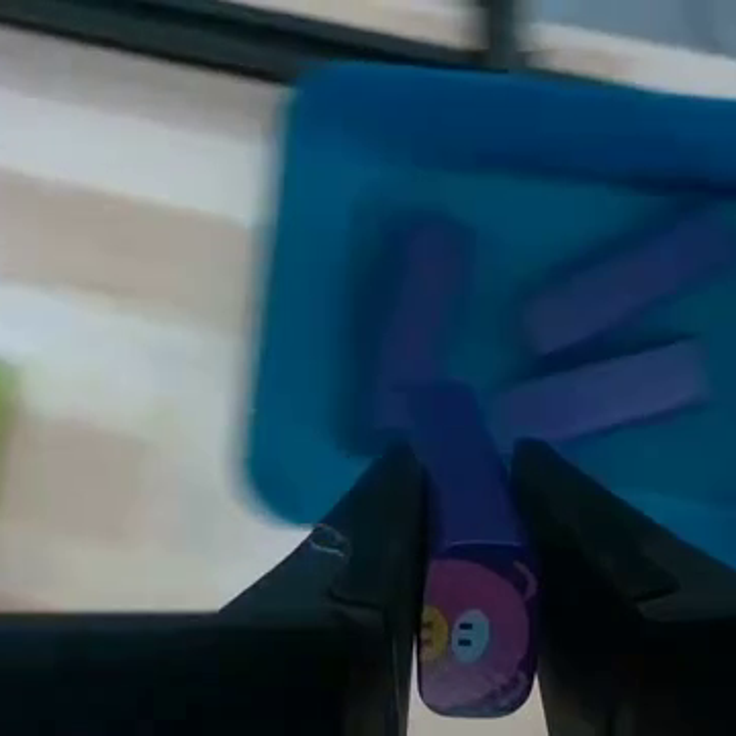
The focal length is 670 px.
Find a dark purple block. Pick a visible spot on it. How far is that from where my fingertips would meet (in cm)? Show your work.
Where the fingertips would meet: pixel (476, 476), depth ≈ 10.9 cm
Dark purple block: pixel (430, 244), depth ≈ 23.1 cm
Ahead = object depth - fingertip depth = 23.1 - 10.9 = 12.2 cm
Right of the fingertips ≈ -0.4 cm
Down from the fingertips ≈ -5.9 cm
Total distance = sqrt(ahead^2 + right^2 + down^2) = sqrt(12.2^2 + (-0.4)^2 + (-5.9)^2) = 13.6 cm
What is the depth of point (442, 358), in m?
0.240
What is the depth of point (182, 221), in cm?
24.8
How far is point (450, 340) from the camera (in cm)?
24.0
